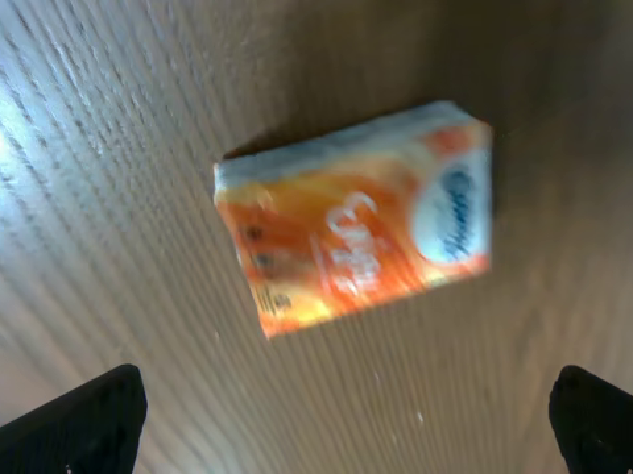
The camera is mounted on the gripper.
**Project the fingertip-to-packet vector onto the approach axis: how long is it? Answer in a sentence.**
The gripper's remaining advance to be level with the packet is 1.1 inches.

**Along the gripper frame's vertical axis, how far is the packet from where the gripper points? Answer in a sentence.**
For the arm to point straight at the packet, its up/down shift in the gripper's own frame is 1.2 inches up.

